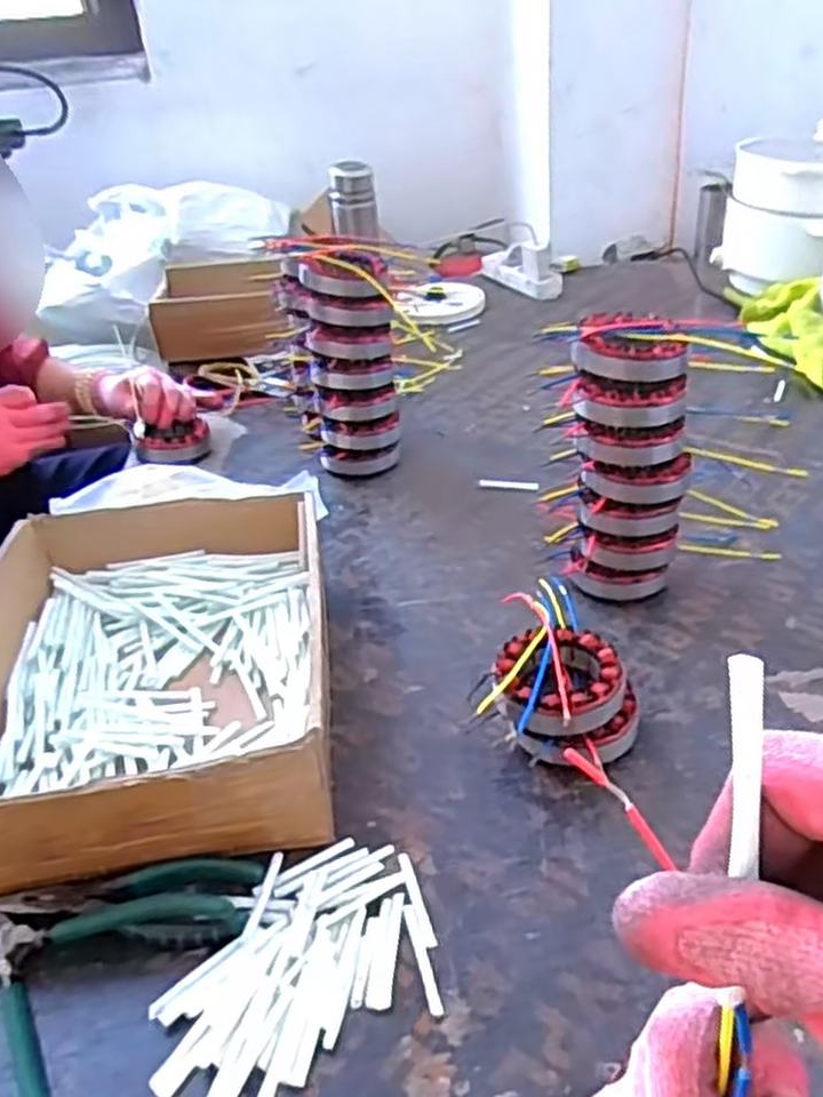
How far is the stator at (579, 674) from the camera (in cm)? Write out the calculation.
Edge pixels: (492, 670), (625, 669)
Actual size ≈ 8.9 cm
Size in the image = sqrt((625 - 492)^2 + (670 - 669)^2) = 133 px
Focal length ≈ 860 px
Distance = focal length * actual size / size in the image = 860 * 8.9 / 133 = 57.5 cm
